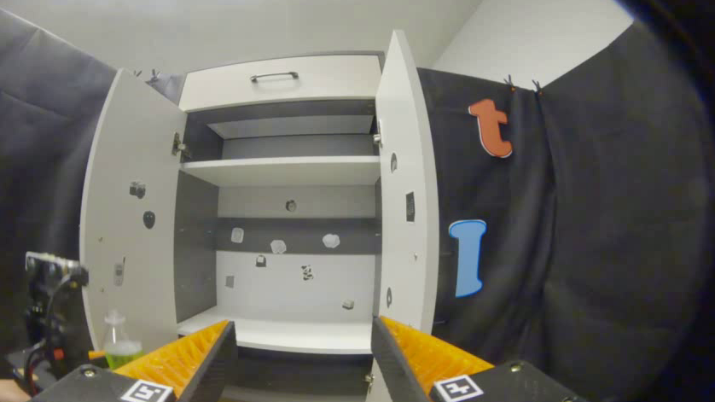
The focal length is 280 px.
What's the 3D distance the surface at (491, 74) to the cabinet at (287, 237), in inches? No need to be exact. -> 70 in
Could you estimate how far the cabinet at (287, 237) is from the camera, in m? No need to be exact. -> 0.81 m
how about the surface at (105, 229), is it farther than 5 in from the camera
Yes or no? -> yes
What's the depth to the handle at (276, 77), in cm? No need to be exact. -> 59 cm
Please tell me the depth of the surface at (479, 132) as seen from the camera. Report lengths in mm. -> 1008 mm
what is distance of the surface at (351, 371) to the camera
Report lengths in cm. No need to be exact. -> 67 cm
